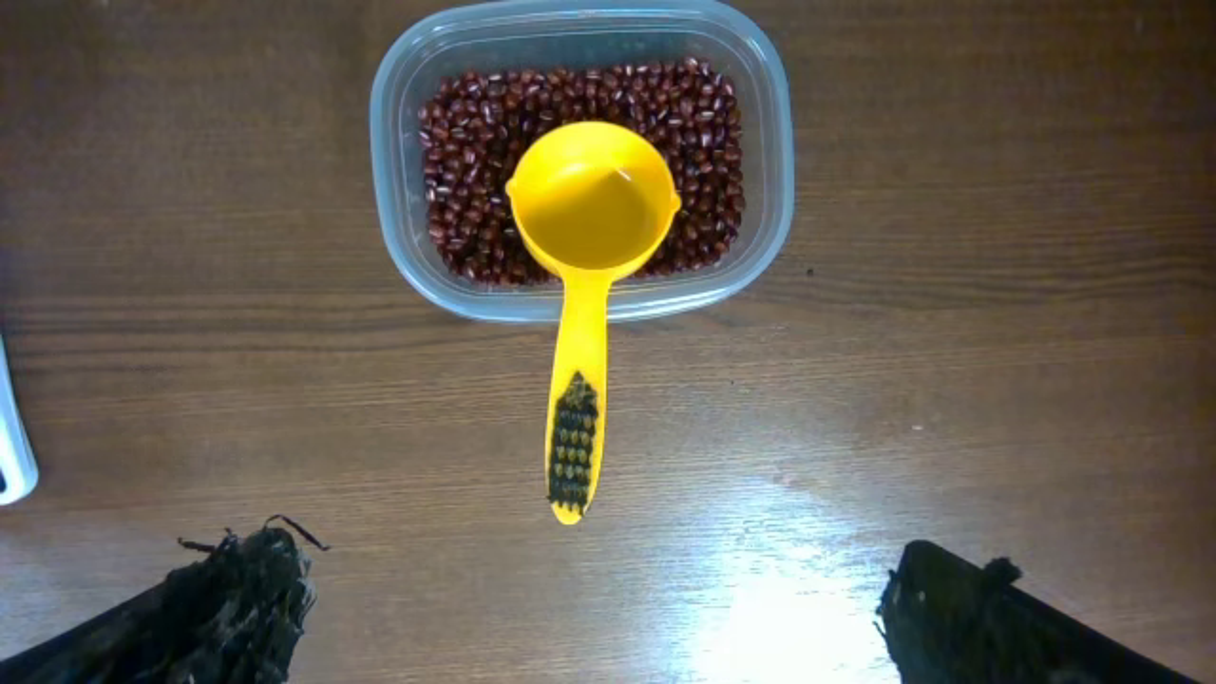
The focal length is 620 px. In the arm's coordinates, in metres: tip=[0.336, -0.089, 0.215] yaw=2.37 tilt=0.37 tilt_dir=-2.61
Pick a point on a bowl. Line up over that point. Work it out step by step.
Bowl: pixel (513, 35)
Where the gripper would land: (571, 424)
Gap right in the image ≈ -0.020 m
Gap up in the image ≈ 0.141 m
Image right, in the arm's axes = (cos(yaw), sin(yaw)) = (cos(2.37), sin(2.37)) = (-0.717, 0.697)
Image up, in the arm's axes = (-sin(yaw), cos(yaw)) = (-0.697, -0.717)
Move = gap right × image right + gap up × image up = -0.020 × (-0.717, 0.697) + 0.141 × (-0.697, -0.717) = (-0.084, -0.115) m
Target = tip + move = (0.336, -0.089) + (-0.084, -0.115) = (0.252, -0.204) m
Length of the move = √((-0.084)² + (-0.115)²) = 0.142 m
Lined up before the move (within 0.02 m)? 0.142 ≥ 0.02, so no
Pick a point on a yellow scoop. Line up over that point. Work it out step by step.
Yellow scoop: pixel (593, 187)
Where the gripper would land: (571, 424)
Gap right in the image ≈ 0.012 m
Gap up in the image ≈ 0.085 m
Image right, in the arm's axes = (cos(yaw), sin(yaw)) = (cos(2.37), sin(2.37)) = (-0.717, 0.697)
Image up, in the arm's axes = (-sin(yaw), cos(yaw)) = (-0.697, -0.717)
Move = gap right × image right + gap up × image up = 0.012 × (-0.717, 0.697) + 0.085 × (-0.697, -0.717) = (-0.068, -0.053) m
Target = tip + move = (0.336, -0.089) + (-0.068, -0.053) = (0.268, -0.142) m
Length of the move = √((-0.068)² + (-0.053)²) = 0.086 m
Lined up before the move (within 0.02 m)? 0.086 ≥ 0.02, so no
